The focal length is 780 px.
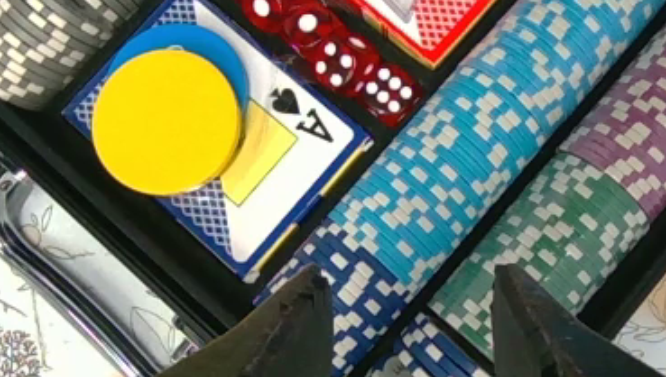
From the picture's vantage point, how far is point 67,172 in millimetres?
267

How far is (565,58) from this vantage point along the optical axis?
245 millimetres

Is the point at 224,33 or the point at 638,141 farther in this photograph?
the point at 224,33

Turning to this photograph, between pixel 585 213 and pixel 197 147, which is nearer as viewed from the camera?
pixel 585 213

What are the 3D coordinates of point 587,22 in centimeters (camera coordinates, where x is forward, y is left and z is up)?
(24.5, -8.2, 5.4)

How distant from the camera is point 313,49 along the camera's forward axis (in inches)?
11.00

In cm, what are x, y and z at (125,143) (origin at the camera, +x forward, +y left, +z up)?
(27.0, 6.8, 1.5)

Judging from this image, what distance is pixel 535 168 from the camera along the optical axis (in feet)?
0.860

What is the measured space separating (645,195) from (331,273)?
3.98 inches

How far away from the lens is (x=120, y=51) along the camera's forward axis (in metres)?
0.283

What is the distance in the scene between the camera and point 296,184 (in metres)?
0.271

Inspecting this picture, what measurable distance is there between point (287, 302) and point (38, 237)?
21.7 cm

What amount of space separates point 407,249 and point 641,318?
0.097 metres

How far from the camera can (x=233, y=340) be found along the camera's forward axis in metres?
0.106

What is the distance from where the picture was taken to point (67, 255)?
0.308 meters

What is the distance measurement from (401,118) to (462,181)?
0.130 ft

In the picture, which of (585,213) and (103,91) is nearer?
(585,213)

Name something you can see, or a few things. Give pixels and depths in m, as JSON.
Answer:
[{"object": "red dice", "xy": [311, 22], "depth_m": 0.278}, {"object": "yellow disc", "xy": [166, 123], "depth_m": 0.269}]
